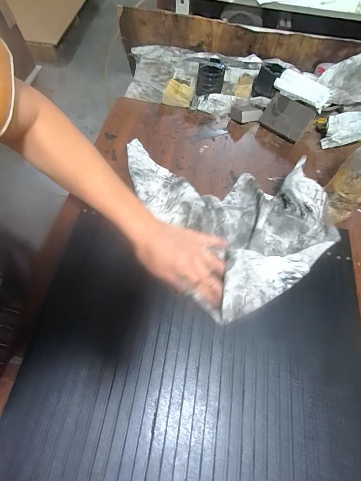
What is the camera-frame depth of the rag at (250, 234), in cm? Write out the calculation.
Opposite edges: (136, 139), (236, 320)
Real span across the view: about 37.2 cm
Apparent span = sqrt((236 - 136)^2 + (320 - 139)^2) = 207 px
Focal length: about 270 px
Depth = focal length * real span / apparent span = 270 * 37.2 / 207 = 48.5 cm
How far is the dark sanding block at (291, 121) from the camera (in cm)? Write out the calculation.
Opposite edges: (266, 105), (307, 127)
Real span across the view: about 10.1 cm
Apparent span = sqrt((307 - 266)^2 + (127 - 105)^2) = 47 px
Depth = focal length * real span / apparent span = 270 * 10.1 / 47 = 58.0 cm
